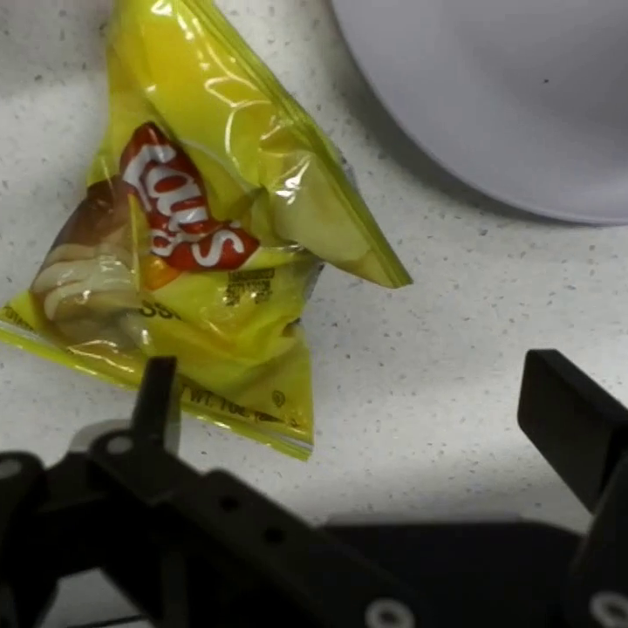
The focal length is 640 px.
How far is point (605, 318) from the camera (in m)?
0.288
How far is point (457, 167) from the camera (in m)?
0.232
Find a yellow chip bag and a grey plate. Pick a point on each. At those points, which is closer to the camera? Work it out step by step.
Yellow chip bag: at (219, 210), depth ≈ 20.2 cm
Grey plate: at (595, 105), depth ≈ 23.3 cm
Comparison: 20.2 < 23.3
Answer: yellow chip bag
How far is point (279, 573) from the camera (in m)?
0.076
